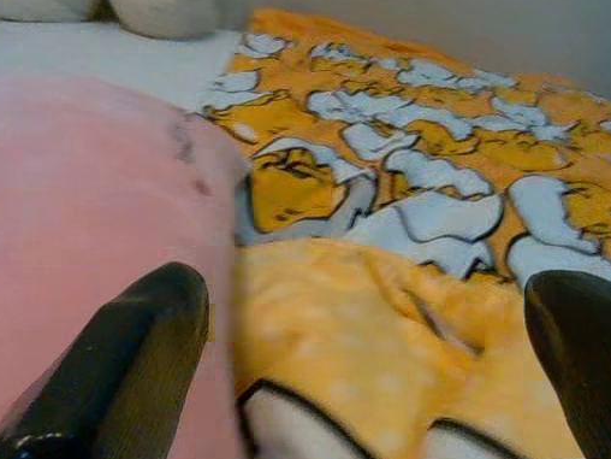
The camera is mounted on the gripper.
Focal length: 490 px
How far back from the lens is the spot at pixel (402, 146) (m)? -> ~0.598 metres
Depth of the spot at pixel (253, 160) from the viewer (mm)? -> ~466 millimetres
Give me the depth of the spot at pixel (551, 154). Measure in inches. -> ~26.2 inches
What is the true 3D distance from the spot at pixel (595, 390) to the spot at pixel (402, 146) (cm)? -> ~54.0 centimetres
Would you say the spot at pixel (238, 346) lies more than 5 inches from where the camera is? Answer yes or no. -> yes
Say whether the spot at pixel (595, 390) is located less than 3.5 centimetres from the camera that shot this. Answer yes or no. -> no
